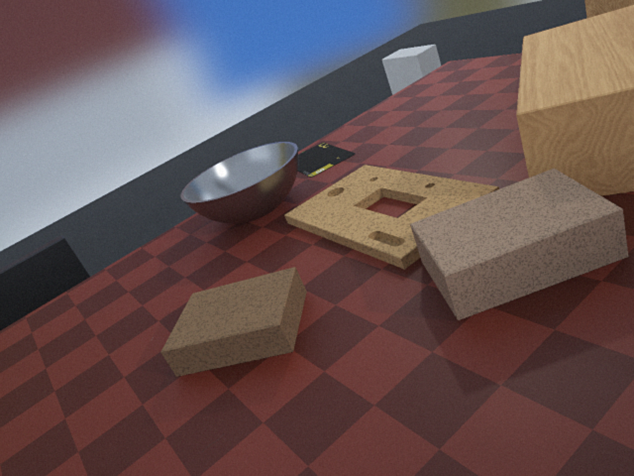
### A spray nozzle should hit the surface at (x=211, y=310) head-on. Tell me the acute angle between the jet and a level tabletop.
90°

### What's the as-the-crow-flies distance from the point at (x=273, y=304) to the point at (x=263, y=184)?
16.3 centimetres

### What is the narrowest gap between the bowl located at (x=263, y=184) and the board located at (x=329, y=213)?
2.2 centimetres

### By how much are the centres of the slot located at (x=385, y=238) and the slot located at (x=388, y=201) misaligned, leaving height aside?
5.4 centimetres

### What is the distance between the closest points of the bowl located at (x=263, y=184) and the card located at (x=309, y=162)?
2.4 centimetres

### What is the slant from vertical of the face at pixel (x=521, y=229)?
90°

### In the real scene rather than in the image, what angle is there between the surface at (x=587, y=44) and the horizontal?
0°

